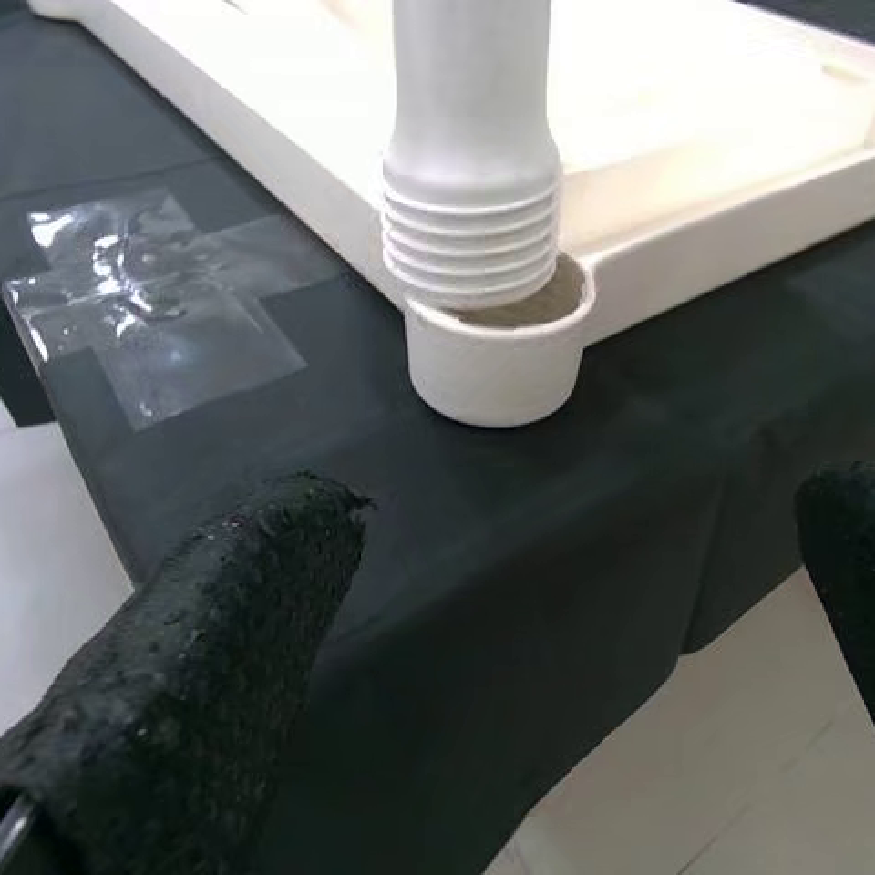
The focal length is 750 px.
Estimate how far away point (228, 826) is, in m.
0.065
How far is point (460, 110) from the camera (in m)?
0.171
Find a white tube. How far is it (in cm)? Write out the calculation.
Position in the image: (471, 159)
Opposite edges: (387, 154), (556, 154)
Size in pixels = 556 - 387 = 169 px
Real size ≈ 4.3 cm
Depth = focal length · real size / size in pixels = 750 · 4.3 / 169 = 19.1 cm
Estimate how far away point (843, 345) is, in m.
0.273
